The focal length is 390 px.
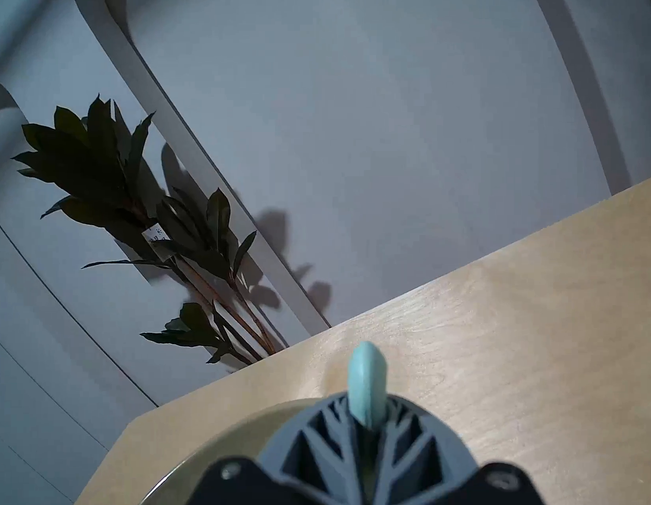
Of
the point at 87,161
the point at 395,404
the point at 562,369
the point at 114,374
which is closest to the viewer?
the point at 395,404

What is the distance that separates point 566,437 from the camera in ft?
0.640

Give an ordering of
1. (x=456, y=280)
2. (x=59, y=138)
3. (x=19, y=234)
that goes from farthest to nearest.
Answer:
(x=19, y=234) > (x=59, y=138) > (x=456, y=280)

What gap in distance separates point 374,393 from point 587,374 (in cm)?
20.5

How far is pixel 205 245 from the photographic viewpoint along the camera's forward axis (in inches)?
58.50

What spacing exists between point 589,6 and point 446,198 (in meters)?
0.860

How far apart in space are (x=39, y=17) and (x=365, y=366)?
75.09 inches

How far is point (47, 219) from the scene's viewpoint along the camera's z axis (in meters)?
1.901

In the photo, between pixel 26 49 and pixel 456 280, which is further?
pixel 26 49

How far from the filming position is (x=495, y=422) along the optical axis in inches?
9.25

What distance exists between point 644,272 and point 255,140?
4.899 ft

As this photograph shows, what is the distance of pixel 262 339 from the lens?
1.568 metres

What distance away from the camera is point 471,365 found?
29.5 cm

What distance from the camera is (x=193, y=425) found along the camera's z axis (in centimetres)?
50.5

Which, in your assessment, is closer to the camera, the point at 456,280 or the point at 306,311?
the point at 456,280

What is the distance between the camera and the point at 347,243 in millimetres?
1667

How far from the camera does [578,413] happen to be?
0.665ft

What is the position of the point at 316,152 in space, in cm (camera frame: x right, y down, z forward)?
(-4.0, -39.4, 154.5)

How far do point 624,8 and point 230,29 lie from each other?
142.2cm

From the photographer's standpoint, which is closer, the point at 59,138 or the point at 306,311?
the point at 59,138

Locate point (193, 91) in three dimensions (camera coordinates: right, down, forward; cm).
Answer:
(-52.6, -63.6, 154.7)

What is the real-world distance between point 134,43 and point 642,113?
1982 mm

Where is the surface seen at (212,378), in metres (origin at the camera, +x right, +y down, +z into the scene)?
(-0.611, 0.666, 2.032)
